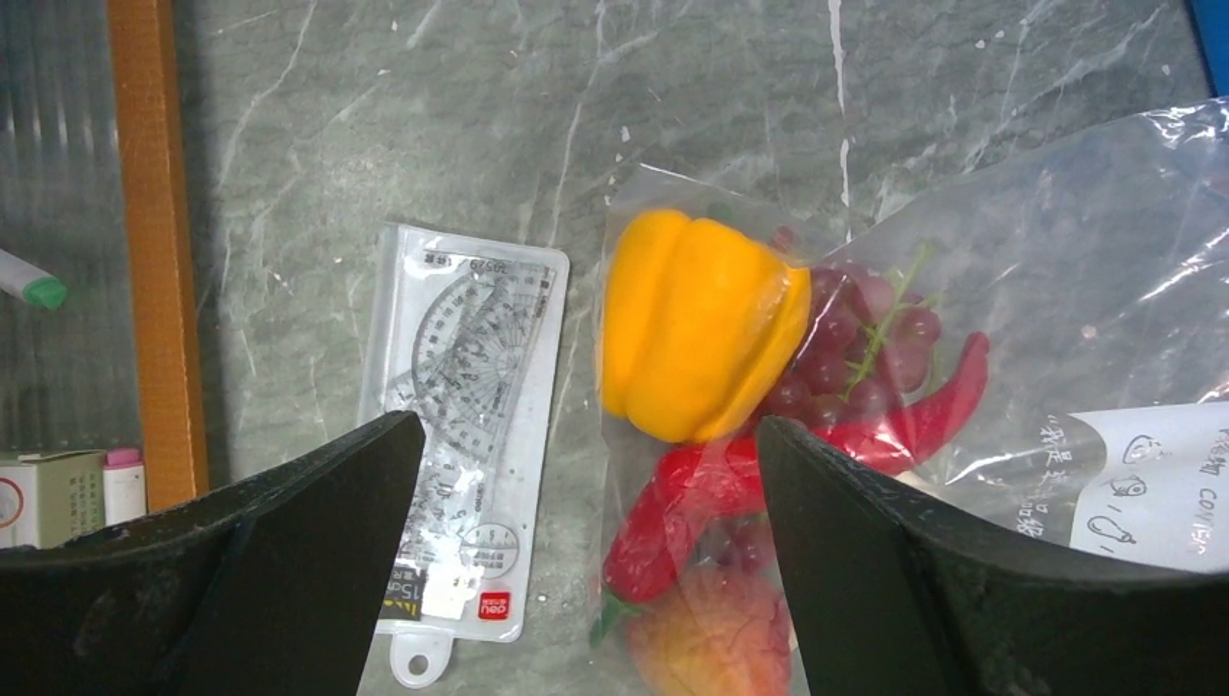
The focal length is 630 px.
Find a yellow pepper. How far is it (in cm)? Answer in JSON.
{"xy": [706, 311], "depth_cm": 20.5}
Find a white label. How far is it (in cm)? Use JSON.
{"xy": [1154, 503], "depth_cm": 19.1}
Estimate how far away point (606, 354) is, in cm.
22.7
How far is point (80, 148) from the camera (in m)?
0.255
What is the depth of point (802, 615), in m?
0.116
